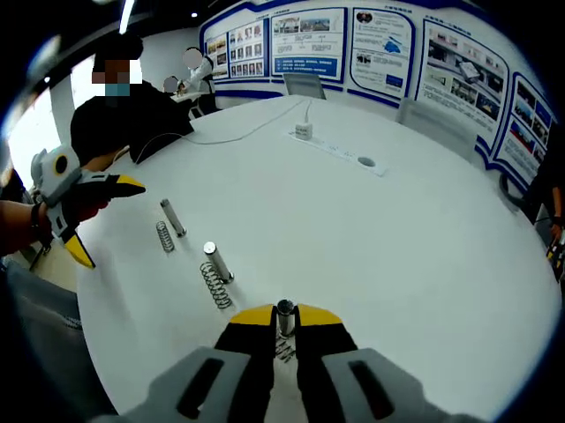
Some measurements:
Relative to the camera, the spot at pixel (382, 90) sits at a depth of 1396 mm.
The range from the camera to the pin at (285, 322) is 119 mm.
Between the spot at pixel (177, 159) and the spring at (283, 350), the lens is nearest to the spring at (283, 350).
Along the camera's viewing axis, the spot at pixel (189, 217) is 246 mm out.
